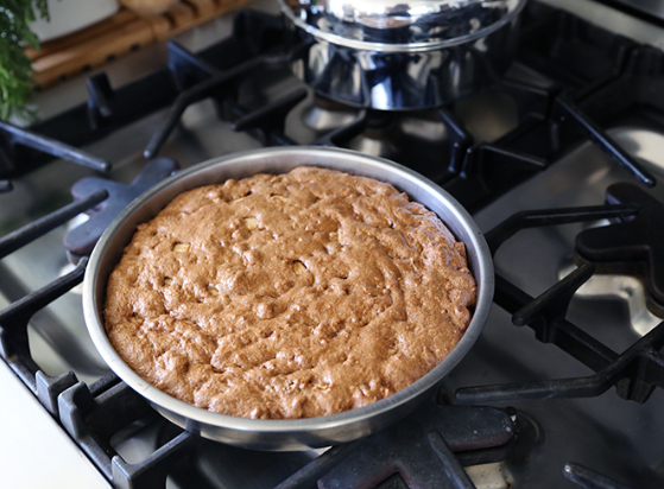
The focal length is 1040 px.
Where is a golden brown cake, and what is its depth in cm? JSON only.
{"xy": [290, 296], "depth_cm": 56.3}
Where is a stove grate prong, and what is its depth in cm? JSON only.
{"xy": [554, 220], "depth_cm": 61.9}
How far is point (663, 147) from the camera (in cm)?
71.7
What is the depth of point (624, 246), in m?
0.626
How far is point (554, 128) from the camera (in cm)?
71.1
